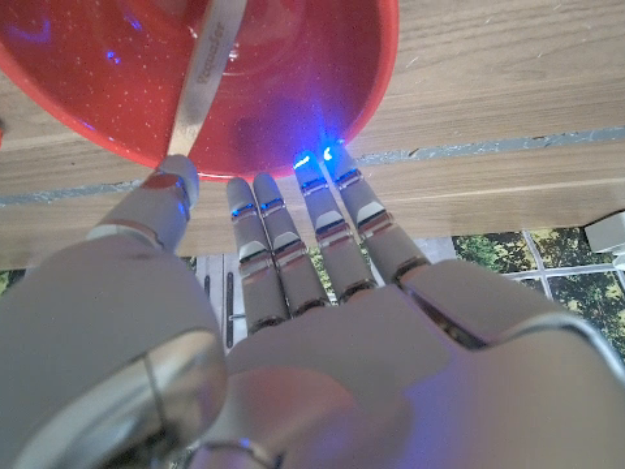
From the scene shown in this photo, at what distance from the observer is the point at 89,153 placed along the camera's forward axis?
25.3 centimetres

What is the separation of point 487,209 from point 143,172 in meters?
0.438

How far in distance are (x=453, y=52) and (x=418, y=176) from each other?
0.488 ft

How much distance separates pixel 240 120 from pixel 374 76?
0.319 ft

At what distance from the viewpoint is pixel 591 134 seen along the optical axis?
27.5 cm

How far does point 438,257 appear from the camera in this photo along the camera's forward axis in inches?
20.41

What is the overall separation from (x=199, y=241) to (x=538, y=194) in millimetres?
493

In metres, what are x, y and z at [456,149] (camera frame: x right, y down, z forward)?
(0.135, -0.074, 0.281)

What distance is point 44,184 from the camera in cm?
29.4

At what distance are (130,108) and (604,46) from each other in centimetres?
29.1

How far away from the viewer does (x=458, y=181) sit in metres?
0.339

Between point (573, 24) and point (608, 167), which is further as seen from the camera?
point (608, 167)

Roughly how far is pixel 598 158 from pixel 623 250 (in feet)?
0.792

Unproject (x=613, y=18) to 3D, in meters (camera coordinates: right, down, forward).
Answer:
(0.171, -0.113, 0.174)

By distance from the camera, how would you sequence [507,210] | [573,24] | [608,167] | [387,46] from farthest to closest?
[507,210] → [608,167] → [573,24] → [387,46]

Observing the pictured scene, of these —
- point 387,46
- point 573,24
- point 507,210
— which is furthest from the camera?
point 507,210

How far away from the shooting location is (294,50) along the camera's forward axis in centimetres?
16.9

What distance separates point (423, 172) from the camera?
318 millimetres

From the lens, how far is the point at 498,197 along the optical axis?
38.6 centimetres

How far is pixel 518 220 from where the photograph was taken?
1.539ft

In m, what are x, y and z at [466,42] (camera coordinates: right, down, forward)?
(0.093, -0.106, 0.181)

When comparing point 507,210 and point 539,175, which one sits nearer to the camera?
point 539,175

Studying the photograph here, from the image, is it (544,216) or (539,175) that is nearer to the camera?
(539,175)
